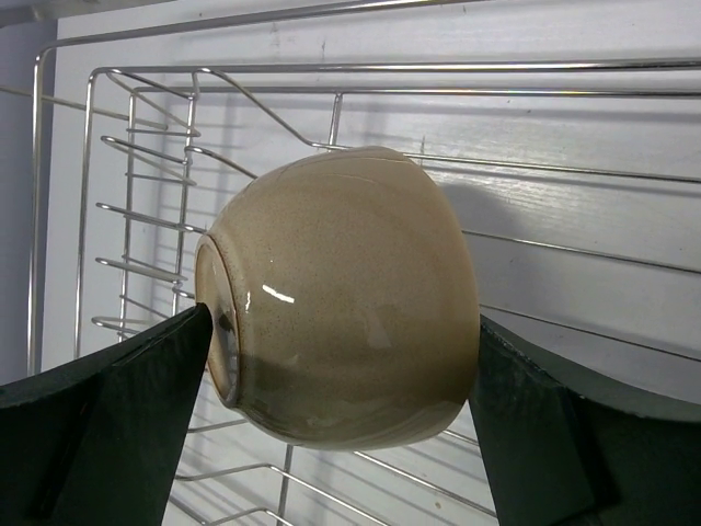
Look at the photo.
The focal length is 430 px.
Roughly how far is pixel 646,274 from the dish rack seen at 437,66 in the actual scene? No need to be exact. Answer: approx. 13 cm
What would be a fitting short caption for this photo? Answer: Gripper with a brown bowl at a wire rack
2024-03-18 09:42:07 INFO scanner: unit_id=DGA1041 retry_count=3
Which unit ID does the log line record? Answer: The log line records the unit ID DGA1041.
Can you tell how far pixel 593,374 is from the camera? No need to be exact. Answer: approx. 9 cm
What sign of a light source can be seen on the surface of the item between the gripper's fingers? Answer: A small bright white highlight reflects off its glossy surface.
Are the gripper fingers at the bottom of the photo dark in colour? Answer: Yes, both gripper fingers are dark, close to black.
